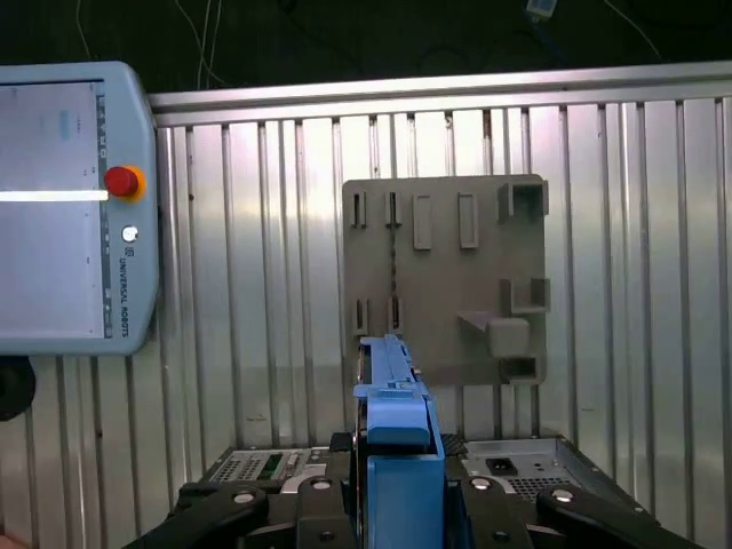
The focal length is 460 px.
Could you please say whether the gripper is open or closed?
The gripper appears to be closed around a blue object.
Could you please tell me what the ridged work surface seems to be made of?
It seems to be made of metal, probably aluminium.
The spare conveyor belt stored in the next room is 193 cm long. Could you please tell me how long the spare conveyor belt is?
193 cm
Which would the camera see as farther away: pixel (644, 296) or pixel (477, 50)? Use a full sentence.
Between pixel (644, 296) and pixel (477, 50), the greater distance from the camera belongs to pixel (477, 50).
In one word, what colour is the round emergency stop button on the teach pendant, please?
Red
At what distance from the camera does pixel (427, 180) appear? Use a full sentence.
The camera's distance to pixel (427, 180) comes out to 0.471 m.
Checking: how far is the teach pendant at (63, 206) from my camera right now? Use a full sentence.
The camera's distance to the teach pendant at (63, 206) comes out to 0.457 m.
